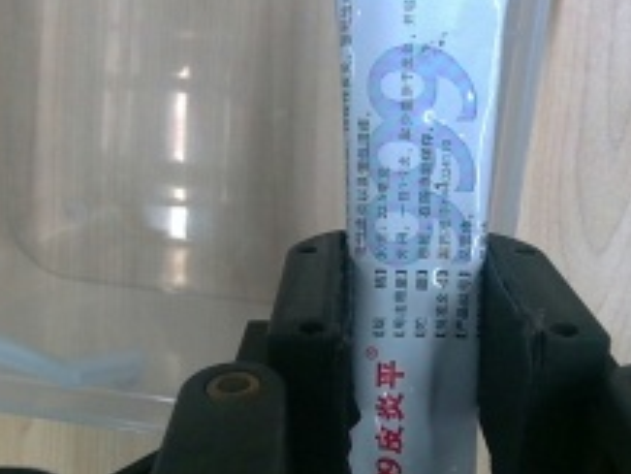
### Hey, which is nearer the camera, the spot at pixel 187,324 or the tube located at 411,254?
the tube located at 411,254

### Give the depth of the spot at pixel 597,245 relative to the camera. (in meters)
0.229 meters

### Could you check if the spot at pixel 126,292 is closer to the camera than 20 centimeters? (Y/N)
N

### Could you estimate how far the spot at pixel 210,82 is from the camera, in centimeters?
24.4 centimeters

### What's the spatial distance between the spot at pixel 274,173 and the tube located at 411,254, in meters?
0.159 meters

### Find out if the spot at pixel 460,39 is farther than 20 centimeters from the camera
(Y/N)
N

